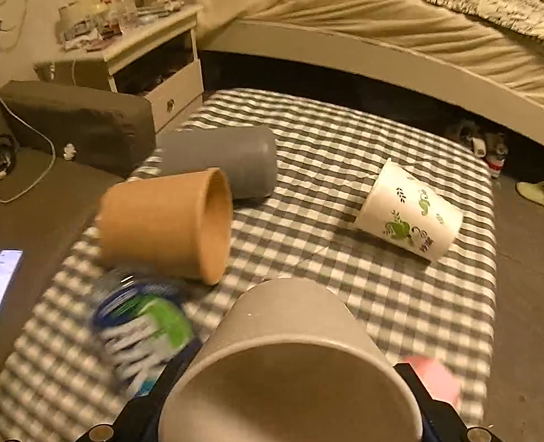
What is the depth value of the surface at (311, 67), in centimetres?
About 137.2 centimetres from the camera.

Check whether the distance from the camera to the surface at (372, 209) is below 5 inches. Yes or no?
No.

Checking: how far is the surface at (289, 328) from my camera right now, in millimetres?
Close to 79 millimetres.

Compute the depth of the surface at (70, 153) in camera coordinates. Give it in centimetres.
Close to 71.0 centimetres.

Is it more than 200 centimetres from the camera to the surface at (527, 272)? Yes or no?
No.

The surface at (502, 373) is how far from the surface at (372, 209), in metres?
Around 0.736 metres.

